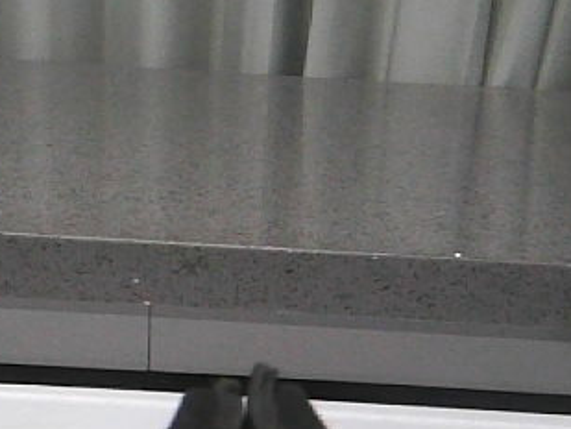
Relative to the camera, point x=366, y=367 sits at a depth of 55.2 centimeters.
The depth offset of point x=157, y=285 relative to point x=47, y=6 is -56.4 centimeters.
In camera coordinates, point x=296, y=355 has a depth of 54.8 centimeters.
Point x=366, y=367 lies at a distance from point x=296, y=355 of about 4.3 centimeters.
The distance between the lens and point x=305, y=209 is 58.7 centimeters.
